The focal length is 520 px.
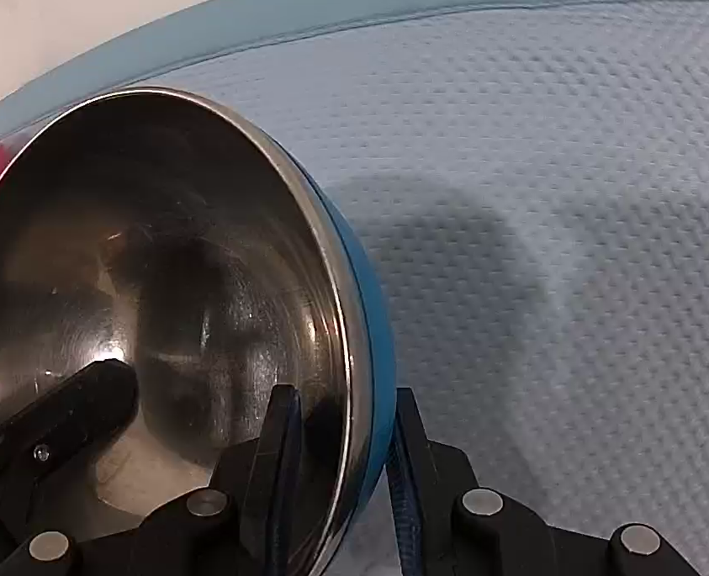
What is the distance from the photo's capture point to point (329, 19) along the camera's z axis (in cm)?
19.6

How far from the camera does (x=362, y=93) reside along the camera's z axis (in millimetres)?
190

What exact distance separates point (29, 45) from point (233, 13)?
23.0 centimetres

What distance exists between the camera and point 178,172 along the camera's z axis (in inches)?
5.55

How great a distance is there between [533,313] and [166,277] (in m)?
0.119

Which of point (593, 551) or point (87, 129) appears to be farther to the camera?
point (87, 129)

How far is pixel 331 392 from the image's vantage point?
0.451 feet

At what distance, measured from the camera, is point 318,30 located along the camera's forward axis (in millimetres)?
199

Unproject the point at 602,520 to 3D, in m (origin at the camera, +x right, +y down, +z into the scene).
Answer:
(0.083, 0.078, 0.148)

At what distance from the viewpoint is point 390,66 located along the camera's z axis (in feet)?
0.606

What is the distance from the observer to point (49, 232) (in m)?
0.148

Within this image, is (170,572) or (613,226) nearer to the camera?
(170,572)

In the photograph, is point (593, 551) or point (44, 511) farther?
point (44, 511)

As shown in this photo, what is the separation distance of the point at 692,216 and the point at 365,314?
0.390ft

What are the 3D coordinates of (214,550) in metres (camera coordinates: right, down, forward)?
(-0.021, 0.041, 0.072)

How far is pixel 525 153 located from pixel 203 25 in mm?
169

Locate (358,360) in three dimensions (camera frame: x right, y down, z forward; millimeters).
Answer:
(1, 14, 98)

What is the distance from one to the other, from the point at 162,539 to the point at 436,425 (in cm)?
11.9

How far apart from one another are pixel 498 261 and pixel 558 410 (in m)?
0.053

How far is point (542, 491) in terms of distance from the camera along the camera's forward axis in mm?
158

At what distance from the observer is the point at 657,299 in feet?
0.482
